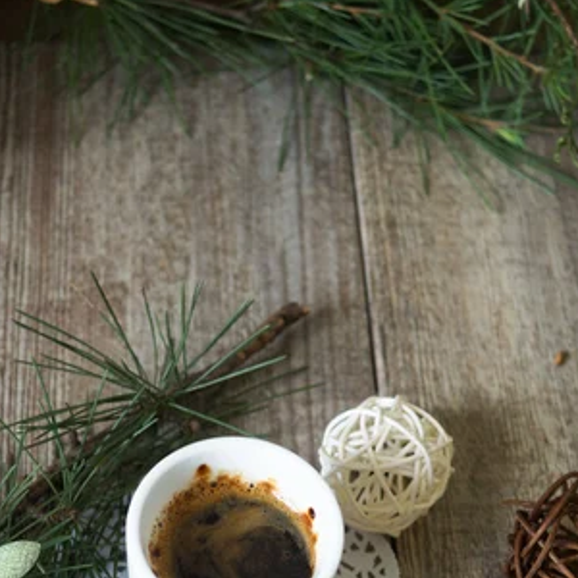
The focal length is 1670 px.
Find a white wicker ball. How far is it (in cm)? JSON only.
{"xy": [386, 463], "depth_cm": 59.3}
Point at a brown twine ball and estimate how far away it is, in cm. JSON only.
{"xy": [571, 555], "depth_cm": 58.4}
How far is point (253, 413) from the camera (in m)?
0.645
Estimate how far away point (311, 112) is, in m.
0.715
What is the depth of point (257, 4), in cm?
70.1
